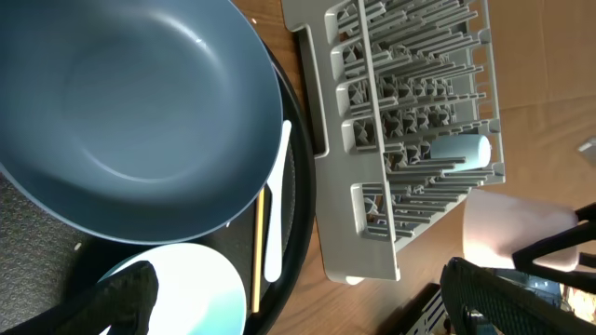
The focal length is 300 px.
(1) How far off is the point at <546, 68> from the point at <68, 41>, in cm?
Solution: 89.6
(2) How far off is the point at <133, 167> from the point at <509, 108>, in cm?
Solution: 85.9
(3) How far off is the point at <240, 289> from the point at <350, 86>, in cm?
Solution: 22.6
(4) Tell me how far into the scene the point at <240, 289> sits, measured from the camera. Use cm.
Solution: 24.5
